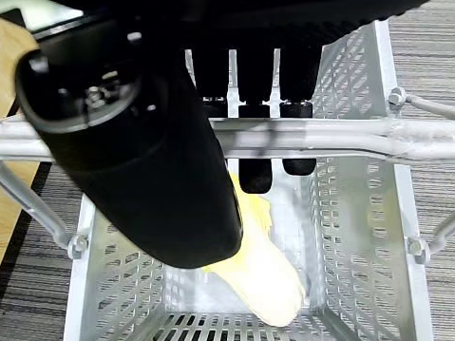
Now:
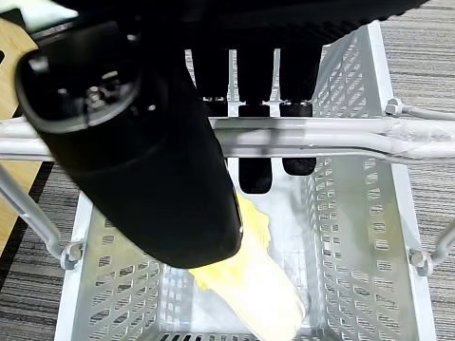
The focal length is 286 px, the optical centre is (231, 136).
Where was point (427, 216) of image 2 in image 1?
[434, 197]
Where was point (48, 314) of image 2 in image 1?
[57, 306]
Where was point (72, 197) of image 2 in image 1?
[75, 188]
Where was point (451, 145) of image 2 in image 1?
moved
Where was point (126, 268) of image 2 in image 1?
[132, 254]
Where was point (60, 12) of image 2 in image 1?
moved
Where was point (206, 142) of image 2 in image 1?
on the gripper
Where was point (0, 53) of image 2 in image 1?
out of view
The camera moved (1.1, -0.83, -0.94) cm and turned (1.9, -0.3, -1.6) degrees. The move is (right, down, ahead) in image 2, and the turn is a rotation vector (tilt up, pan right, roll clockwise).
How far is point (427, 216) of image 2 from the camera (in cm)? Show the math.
Match in image 1: (434, 197)
Lens distortion: small
Without the rotation = (434, 197) rotated by (-1.9, 0.3, 1.6) degrees = (436, 213)
Disparity in x = 436 - 427 = 9 px, too small to triangulate
Depth by eye ≈ 59.2 cm
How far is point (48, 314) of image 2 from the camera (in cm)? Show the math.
Match in image 1: (57, 306)
Lens distortion: small
Without the rotation = (57, 306) rotated by (-1.9, 0.3, 1.6) degrees = (51, 313)
Disparity in x = 51 - 48 = 3 px, too small to triangulate
Depth by eye ≈ 53.6 cm
